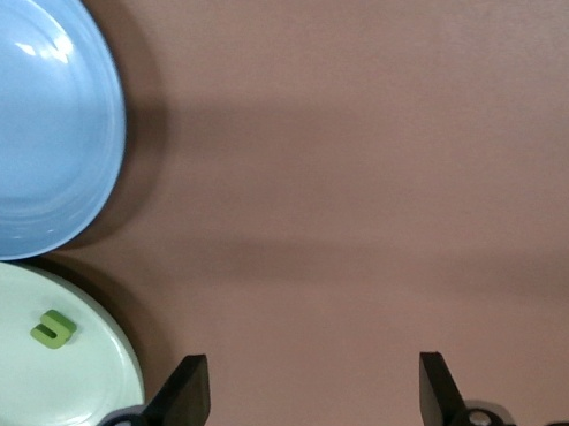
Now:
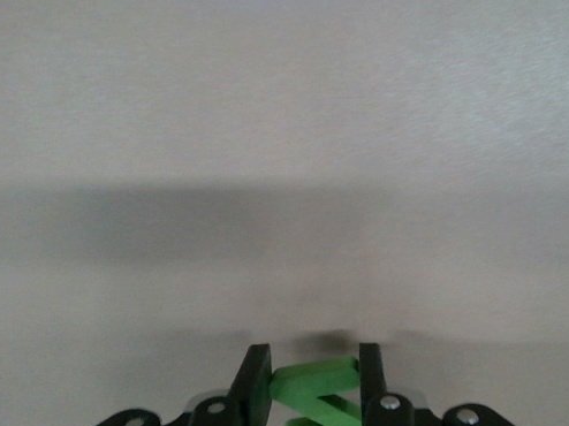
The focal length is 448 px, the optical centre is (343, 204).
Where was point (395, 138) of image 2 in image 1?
[522, 179]
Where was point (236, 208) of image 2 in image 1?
[423, 217]
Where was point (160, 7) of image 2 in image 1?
[387, 98]
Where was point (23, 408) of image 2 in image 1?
[287, 324]
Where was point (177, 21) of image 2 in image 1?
[397, 107]
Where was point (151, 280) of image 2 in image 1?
[368, 256]
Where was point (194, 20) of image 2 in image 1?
[407, 106]
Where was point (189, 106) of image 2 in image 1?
[400, 157]
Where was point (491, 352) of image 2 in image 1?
[565, 301]
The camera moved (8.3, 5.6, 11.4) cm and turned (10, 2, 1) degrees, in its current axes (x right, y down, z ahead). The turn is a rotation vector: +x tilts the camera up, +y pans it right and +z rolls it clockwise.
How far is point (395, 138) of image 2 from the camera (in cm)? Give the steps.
Match in image 1: (522, 179)
Lens distortion: small
With the camera's turn undone = (522, 179) rotated by (-10, -2, -1) degrees = (505, 254)
Shift in y = 254 − 138 = 116 px
Pixels from centre = 254 − 204 = 50 px
Depth = (focal length × move down − pixels from centre × move ahead) ÷ shift = (448 × 5.6 − 50 × 11.4) ÷ 116 = (2508.8 − 570) ÷ 116 = 1938.8 ÷ 116 = 16.7 cm
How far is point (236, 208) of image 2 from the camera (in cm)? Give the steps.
Match in image 1: (423, 217)
Lens distortion: small
With the camera's turn undone = (423, 217) rotated by (-10, -2, -1) degrees = (409, 295)
Shift in x = 409 − 236 = 173 px
Pixels from centre = 409 − 343 = 66 px
Depth = (focal length × move right − pixels from centre × move ahead) ÷ shift = (448 × 8.3 − 66 × 11.4) ÷ 173 = (3718.4 − 752.4) ÷ 173 = 2966 ÷ 173 = 17.1 cm
